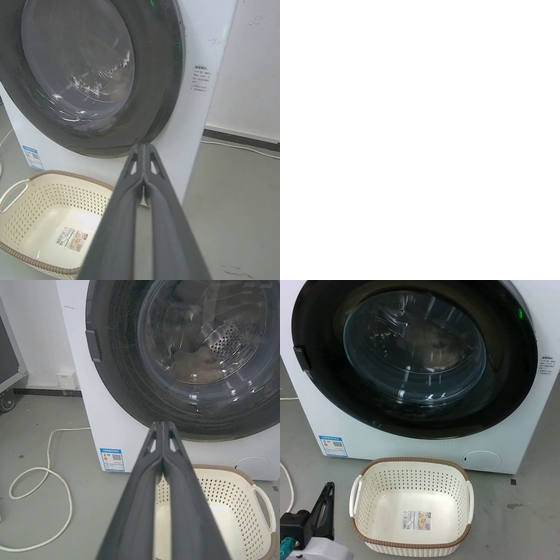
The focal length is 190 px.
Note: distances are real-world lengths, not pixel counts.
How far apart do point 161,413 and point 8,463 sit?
691 mm

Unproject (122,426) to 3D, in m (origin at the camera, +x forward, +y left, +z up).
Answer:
(0.547, 0.046, -0.020)

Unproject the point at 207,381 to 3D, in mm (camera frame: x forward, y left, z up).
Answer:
(447, -166, 95)

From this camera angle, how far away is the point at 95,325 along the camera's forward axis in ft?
1.22

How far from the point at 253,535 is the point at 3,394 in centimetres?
125.9

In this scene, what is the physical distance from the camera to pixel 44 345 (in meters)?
1.05

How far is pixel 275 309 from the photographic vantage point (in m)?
0.32

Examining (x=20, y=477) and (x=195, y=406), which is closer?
(x=195, y=406)

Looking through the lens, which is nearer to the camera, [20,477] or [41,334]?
[20,477]

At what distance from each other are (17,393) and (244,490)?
1378 millimetres

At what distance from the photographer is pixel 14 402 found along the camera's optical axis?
116.5cm

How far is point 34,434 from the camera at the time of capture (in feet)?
3.08

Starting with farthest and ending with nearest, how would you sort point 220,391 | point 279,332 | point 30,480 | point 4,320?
1. point 4,320
2. point 30,480
3. point 220,391
4. point 279,332

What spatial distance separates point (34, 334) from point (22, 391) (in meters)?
0.40

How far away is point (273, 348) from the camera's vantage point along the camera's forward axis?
0.35m

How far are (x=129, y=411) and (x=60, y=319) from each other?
0.75 meters

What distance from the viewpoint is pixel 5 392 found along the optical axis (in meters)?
1.10

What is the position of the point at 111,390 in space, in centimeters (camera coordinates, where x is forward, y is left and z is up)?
(44.7, 6.3, 6.8)

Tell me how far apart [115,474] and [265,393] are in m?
0.55

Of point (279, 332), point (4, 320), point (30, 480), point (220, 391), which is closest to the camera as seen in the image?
point (279, 332)

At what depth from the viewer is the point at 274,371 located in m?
0.35

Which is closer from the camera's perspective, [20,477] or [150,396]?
[150,396]

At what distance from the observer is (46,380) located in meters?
1.18
